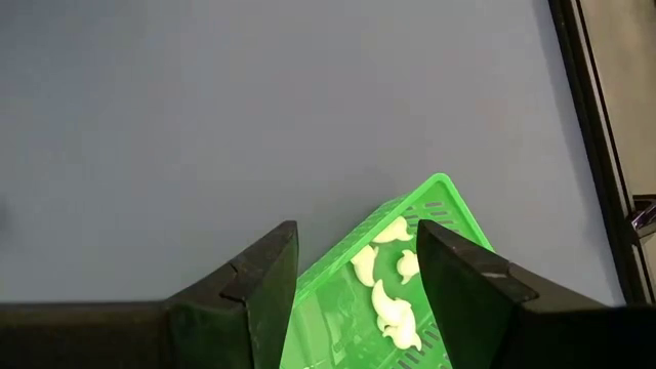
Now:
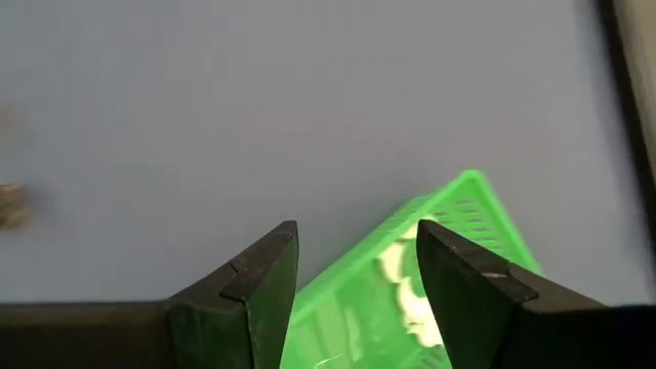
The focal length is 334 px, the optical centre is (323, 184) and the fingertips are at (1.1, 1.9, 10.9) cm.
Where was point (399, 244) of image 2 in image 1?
[371, 248]
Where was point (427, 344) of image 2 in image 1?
[402, 346]
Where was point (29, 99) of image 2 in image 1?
out of view
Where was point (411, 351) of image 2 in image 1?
[387, 353]
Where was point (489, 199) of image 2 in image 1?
[456, 201]
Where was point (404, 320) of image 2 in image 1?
[379, 322]
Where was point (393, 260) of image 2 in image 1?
[365, 263]
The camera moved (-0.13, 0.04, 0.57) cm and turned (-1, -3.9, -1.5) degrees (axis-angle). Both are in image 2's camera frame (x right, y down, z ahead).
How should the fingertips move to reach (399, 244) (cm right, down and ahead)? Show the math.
In image 1: (371, 248)
Lens distortion: small
Corrected for the turn = (371, 248) rotated by (1, 3.9, 1.5) degrees = (393, 244)
Parallax in x = 393 − 399 = -6 px, too small to triangulate
Depth by eye ≈ 22.1 cm
Right of the camera = (x − centre x) × depth / focal length = (399 − 323) × 22.1 / 334 = 5.0 cm
Down from the camera = (y − centre y) × depth / focal length = (244 − 184) × 22.1 / 334 = 4.0 cm
Offset = (right, down, depth) − fingertips = (5.0, 4.0, 22.1) − (1.1, 1.9, 10.9) = (3.9, 2.1, 11.2) cm
Between the fingers? no
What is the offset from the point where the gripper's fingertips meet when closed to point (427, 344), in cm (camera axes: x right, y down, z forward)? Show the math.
In image 1: (402, 346)
Lens distortion: small
Corrected for the turn = (402, 346) rotated by (1, 3.9, 1.5) degrees = (421, 344)
Parallax in x = 421 − 427 = -6 px, too small to triangulate
Depth by eye ≈ 21.9 cm
Right of the camera ≈ 6.9 cm
Down from the camera ≈ 10.7 cm
Offset = (right, down, depth) − fingertips = (6.9, 10.7, 21.9) − (1.1, 1.9, 10.9) = (5.8, 8.8, 11.0) cm
Between the fingers? no
